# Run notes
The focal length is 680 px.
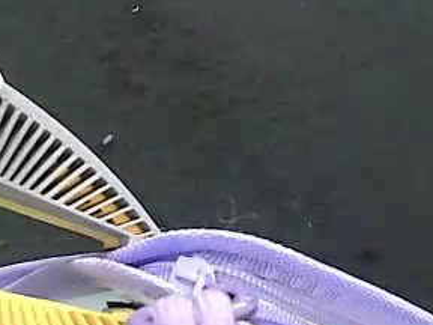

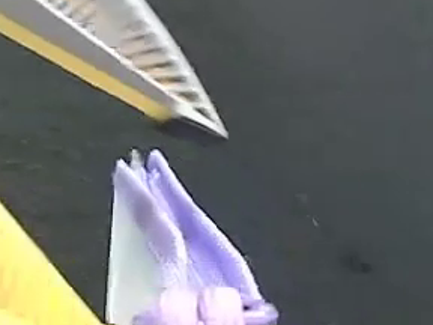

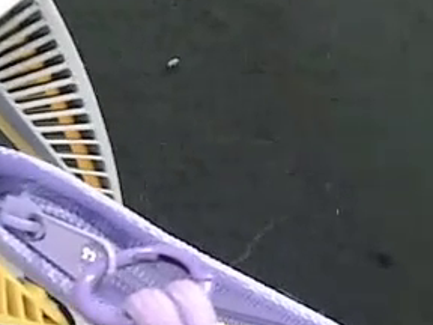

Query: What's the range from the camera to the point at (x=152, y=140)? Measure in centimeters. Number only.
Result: 34.1
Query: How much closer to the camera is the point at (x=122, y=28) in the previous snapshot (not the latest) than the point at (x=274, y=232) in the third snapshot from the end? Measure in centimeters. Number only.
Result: 18.8
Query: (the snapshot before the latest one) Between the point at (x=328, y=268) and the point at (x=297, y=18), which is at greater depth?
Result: point at (x=297, y=18)
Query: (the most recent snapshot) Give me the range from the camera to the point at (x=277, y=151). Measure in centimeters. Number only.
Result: 36.6
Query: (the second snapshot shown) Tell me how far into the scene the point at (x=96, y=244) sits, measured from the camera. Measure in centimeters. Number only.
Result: 33.1
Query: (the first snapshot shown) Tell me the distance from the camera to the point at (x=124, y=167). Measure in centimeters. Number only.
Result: 36.8
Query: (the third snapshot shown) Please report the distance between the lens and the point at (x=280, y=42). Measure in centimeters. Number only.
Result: 39.5
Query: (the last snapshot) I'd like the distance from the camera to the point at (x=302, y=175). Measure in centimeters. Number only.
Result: 36.6
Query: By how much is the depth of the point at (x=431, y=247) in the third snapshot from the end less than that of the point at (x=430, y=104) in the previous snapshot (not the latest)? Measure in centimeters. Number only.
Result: 6.4
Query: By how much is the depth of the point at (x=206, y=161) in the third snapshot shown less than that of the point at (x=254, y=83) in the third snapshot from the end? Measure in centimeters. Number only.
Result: 6.3
